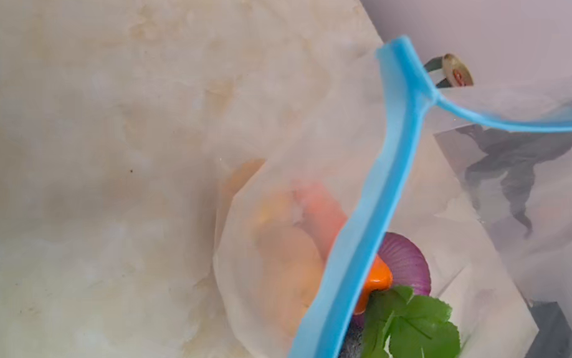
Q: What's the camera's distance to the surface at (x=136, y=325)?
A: About 0.305m.
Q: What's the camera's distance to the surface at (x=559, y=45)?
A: About 0.535m.
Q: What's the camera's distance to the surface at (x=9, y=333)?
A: About 0.266m.
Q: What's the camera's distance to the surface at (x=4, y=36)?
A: About 0.339m.
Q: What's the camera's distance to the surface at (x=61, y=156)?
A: About 0.326m.
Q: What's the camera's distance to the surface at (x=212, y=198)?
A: About 0.379m.
